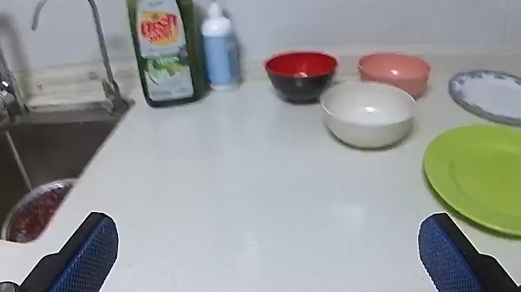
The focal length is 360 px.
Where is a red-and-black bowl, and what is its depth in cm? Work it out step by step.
Location: (296, 82)
Endpoints: (269, 77), (332, 77)
Apparent size = 332 - 269 = 63 px
Actual size ≈ 9.2 cm
Distance = focal length × actual size / apparent size = 360 × 9.2 / 63 = 52.6 cm
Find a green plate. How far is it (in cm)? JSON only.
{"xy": [508, 180], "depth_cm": 34.8}
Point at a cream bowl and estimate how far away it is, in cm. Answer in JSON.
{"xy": [376, 103], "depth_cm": 49.8}
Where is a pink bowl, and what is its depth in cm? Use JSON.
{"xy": [379, 66], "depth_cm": 61.2}
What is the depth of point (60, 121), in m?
0.62
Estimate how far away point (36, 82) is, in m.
0.69
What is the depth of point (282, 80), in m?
0.53
